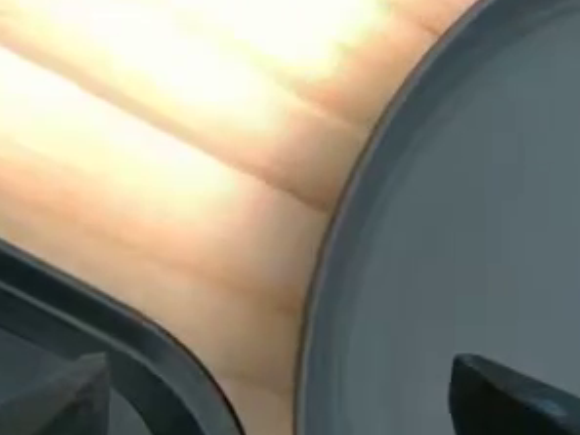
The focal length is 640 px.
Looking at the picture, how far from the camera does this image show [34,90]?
16.2 centimetres

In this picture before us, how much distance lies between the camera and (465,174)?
202mm

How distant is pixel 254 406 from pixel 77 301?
0.062 metres

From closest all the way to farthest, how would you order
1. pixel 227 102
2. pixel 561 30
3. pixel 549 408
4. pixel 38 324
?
pixel 549 408
pixel 38 324
pixel 227 102
pixel 561 30

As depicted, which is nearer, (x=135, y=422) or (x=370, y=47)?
(x=135, y=422)

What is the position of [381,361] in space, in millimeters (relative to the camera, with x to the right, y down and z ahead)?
(27, 44, 193)

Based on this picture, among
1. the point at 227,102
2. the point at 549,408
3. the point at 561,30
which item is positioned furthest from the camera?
the point at 561,30

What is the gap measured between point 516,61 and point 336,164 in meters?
0.067

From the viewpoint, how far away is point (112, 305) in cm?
15.6

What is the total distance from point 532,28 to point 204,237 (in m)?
0.119

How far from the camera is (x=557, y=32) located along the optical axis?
21.1 centimetres

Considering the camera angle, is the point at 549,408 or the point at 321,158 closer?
the point at 549,408

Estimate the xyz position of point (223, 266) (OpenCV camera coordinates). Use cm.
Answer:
(-1.9, 1.4, 17.9)

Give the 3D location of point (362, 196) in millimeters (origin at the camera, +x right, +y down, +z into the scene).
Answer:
(20, -6, 180)

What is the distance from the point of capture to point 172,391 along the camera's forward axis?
0.533 ft

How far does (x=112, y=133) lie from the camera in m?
0.169

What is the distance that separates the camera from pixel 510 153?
208 millimetres

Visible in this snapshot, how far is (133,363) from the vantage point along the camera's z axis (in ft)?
0.524

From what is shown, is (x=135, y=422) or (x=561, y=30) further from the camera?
(x=561, y=30)

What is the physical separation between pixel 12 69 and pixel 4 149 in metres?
0.021

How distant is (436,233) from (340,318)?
0.135 ft

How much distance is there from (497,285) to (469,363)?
0.362 ft

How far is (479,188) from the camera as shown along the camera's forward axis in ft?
0.671
